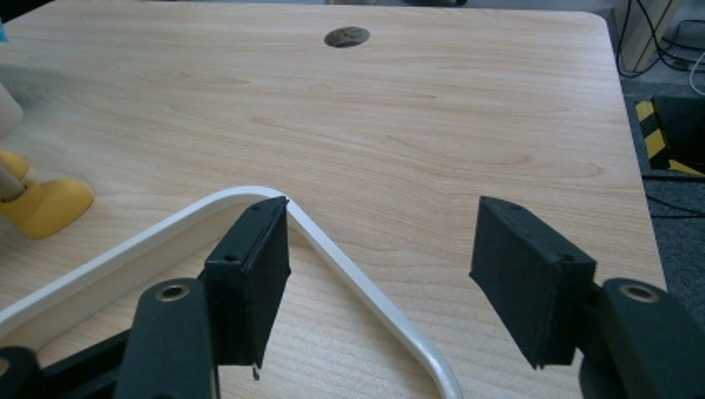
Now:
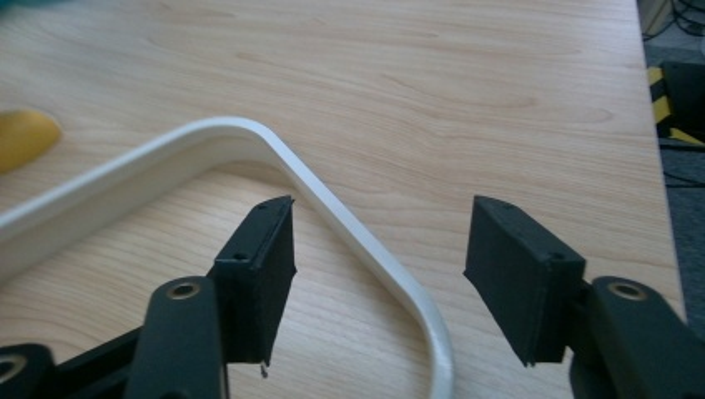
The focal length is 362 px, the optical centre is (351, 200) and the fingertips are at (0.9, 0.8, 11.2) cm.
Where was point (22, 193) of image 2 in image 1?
[61, 258]
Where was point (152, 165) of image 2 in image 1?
[181, 232]
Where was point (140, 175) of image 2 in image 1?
[170, 241]
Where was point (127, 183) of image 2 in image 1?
[158, 249]
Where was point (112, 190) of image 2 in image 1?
[145, 256]
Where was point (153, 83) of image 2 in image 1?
[177, 149]
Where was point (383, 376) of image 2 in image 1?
out of view
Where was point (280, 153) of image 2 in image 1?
[291, 212]
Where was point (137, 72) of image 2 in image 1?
[161, 138]
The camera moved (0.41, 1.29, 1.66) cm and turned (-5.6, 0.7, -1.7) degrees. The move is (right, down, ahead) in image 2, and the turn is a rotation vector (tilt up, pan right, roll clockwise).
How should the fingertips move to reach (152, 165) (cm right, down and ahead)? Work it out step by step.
Same point in image 1: (181, 232)
Lens distortion: small, but the parallax is too slight for a reliable depth
Depth by eye: about 17.9 cm
Right of the camera = (x - centre x) * depth / focal length = (152 - 351) * 17.9 / 362 = -9.8 cm
Down from the camera = (y - centre y) * depth / focal length = (165 - 200) * 17.9 / 362 = -1.7 cm
Offset = (right, down, depth) - fingertips = (-9.8, -1.7, 17.9) - (0.9, 0.8, 11.2) = (-10.7, -2.5, 6.7) cm
Is that point where the fingertips would close? no
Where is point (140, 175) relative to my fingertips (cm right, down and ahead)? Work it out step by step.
Same point in image 1: (170, 241)
Lens distortion: small
With the camera's turn undone = (170, 241) rotated by (5.6, -0.7, 1.7) degrees = (165, 200)
Parallax in x = 165 - 140 = 25 px
Pixels from centre = 165 - 351 = -186 px
Depth = (focal length * move right - pixels from centre * move ahead) / parallax = (362 * 0.41 - (-186) * 1.66) / 25 = (148.42 - (-308.76)) / 25 = 457.18 / 25 = 18.3 cm
Right of the camera = (x - centre x) * depth / focal length = (140 - 351) * 18.3 / 362 = -10.7 cm
Down from the camera = (y - centre y) * depth / focal length = (175 - 200) * 18.3 / 362 = -1.3 cm
Offset = (right, down, depth) - fingertips = (-10.7, -1.3, 18.3) - (0.9, 0.8, 11.2) = (-11.6, -2.1, 7.1) cm
Is that point where the fingertips would close? no
